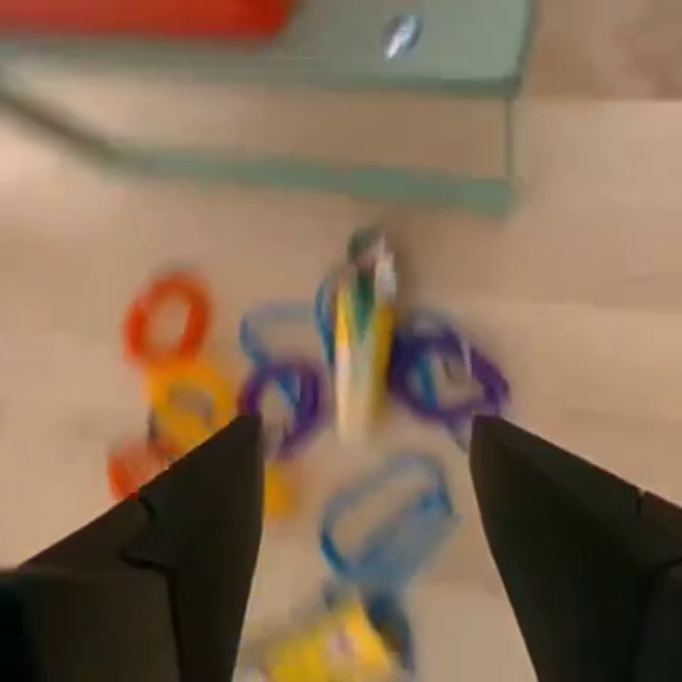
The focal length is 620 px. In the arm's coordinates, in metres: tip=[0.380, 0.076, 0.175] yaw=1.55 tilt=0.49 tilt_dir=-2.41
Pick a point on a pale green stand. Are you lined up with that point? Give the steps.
Pale green stand: at (465, 55)
Spot straight below the gripper: (478, 376)
Offset right in the image ≈ 0.010 m (measured parallel to the ground, though from here the point appears left of the landing spot)
Offset up in the image ≈ 0.085 m
Image right, in the arm's axes = (cos(yaw), sin(yaw)) = (cos(1.55), sin(1.55)) = (0.021, 1.000)
Image up, in the arm's axes = (-sin(yaw), cos(yaw)) = (-1.000, 0.021)
Move = offset right × image right + offset up × image up = 0.010 × (0.021, 1.000) + 0.085 × (-1.000, 0.021) = (-0.085, 0.012) m
Target = tip + move = (0.380, 0.076) + (-0.085, 0.012) = (0.295, 0.088) m
Length of the move = √((-0.085)² + 0.012²) = 0.086 m
Lined up (within 0.02 m)? 0.086 ≥ 0.02, so no
